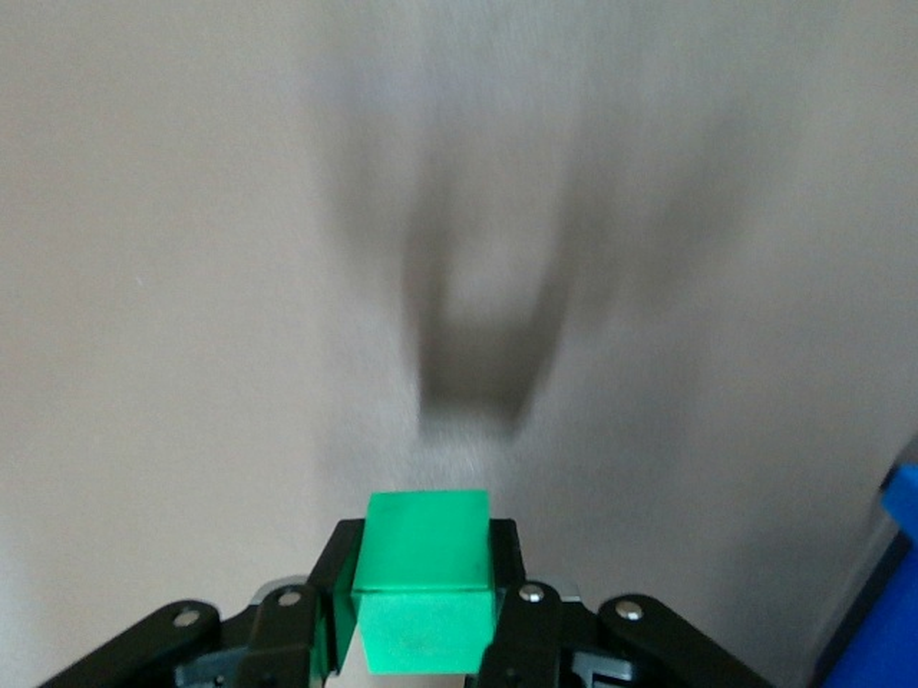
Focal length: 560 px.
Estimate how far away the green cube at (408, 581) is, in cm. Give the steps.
Actual span ≈ 3.3 cm
Endpoints: (355, 581), (492, 581)
Apparent span = 492 − 355 = 137 px
Depth = focal length × actual span ÷ apparent span = 560 × 3.3 ÷ 137 = 13.5 cm
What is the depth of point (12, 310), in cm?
20.6
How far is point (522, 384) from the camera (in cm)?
20.0
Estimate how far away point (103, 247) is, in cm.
19.3
